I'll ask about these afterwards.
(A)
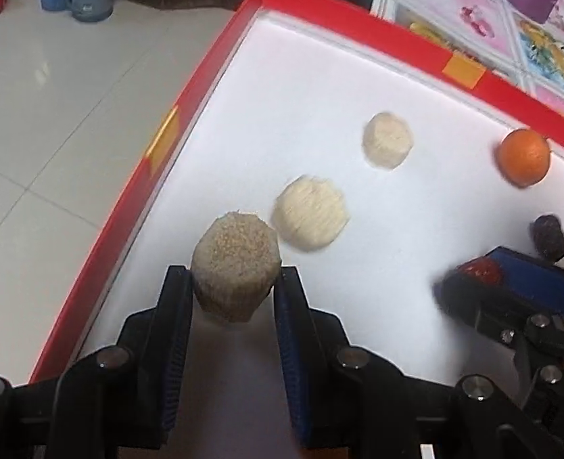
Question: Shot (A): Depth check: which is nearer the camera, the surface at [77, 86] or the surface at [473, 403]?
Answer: surface at [473, 403]

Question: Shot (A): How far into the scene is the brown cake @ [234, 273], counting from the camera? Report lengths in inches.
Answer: 4.7

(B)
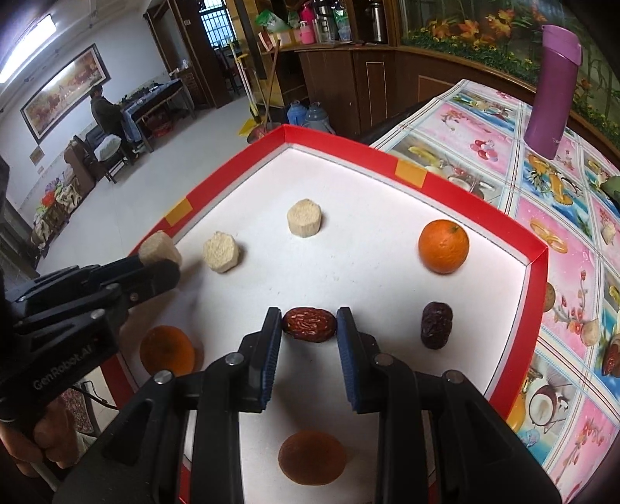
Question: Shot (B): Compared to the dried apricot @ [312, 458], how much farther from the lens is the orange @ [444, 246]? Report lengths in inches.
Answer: 1.8

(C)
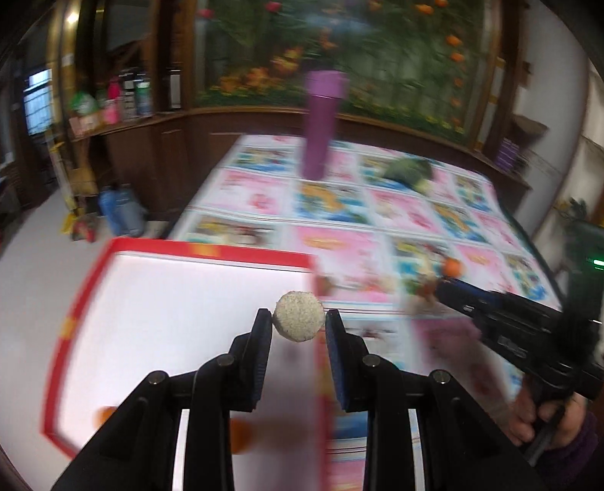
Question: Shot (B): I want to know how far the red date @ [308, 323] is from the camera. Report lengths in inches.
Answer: 4.6

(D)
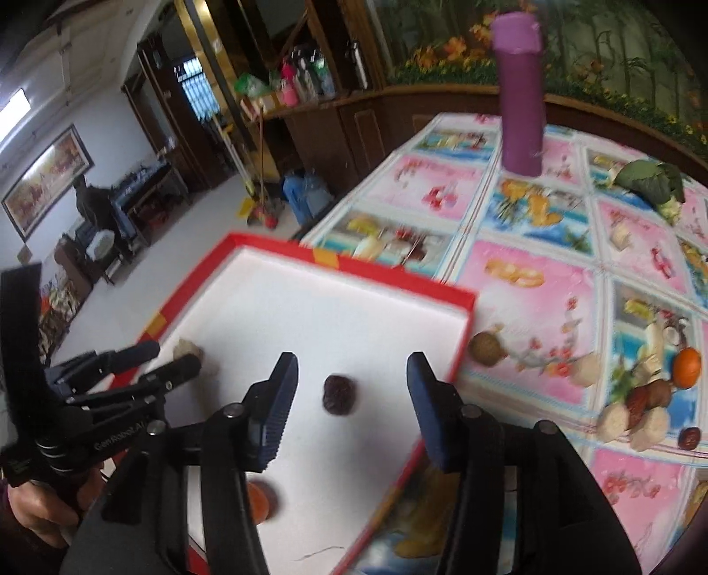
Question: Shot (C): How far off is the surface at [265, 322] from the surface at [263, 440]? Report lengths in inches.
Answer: 4.9

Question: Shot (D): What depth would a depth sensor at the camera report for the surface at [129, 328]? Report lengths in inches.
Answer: 66.1

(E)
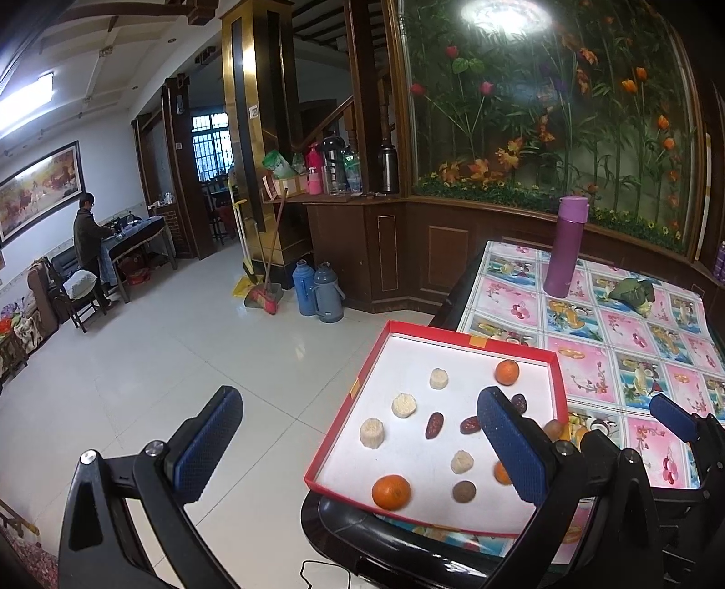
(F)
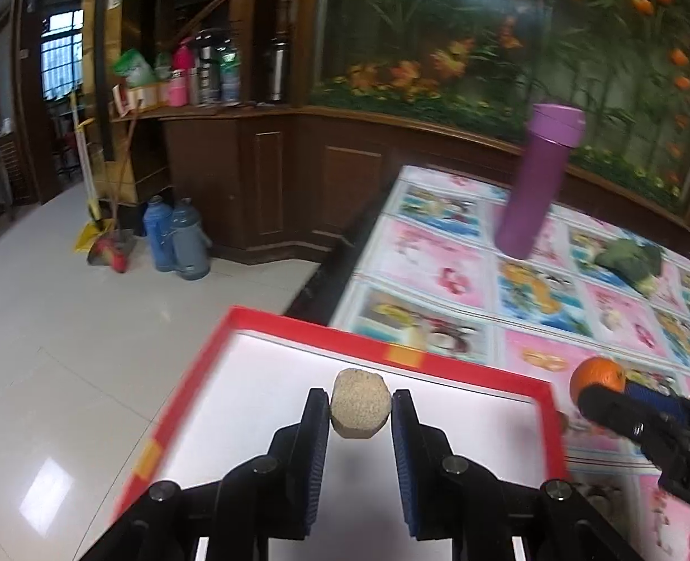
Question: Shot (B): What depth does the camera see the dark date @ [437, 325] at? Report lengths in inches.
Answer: 4.3

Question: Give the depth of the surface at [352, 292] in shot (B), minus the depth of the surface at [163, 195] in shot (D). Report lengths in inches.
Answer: -117.3

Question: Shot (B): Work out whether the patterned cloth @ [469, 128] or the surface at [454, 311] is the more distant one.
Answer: patterned cloth @ [469, 128]

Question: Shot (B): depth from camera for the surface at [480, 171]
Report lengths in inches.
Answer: 7.6

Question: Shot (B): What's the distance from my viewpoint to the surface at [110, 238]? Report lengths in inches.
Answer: 64.1

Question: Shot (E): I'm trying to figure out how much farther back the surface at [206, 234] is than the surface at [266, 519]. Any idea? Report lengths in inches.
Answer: 97.5

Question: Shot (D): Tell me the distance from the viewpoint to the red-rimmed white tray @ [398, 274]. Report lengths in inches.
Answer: 7.6

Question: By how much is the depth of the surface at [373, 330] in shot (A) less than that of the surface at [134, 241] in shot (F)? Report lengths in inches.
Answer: 62.7

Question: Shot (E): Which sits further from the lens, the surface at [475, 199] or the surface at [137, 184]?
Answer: surface at [137, 184]

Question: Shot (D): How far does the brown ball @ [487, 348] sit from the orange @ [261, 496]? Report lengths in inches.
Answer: 6.4

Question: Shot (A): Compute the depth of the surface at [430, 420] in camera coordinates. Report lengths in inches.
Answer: 2.9

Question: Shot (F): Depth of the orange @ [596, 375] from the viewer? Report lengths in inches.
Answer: 5.4

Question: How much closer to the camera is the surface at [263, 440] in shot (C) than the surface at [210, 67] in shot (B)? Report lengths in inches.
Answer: 88.0

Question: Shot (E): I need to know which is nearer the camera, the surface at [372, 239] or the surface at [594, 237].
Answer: surface at [594, 237]

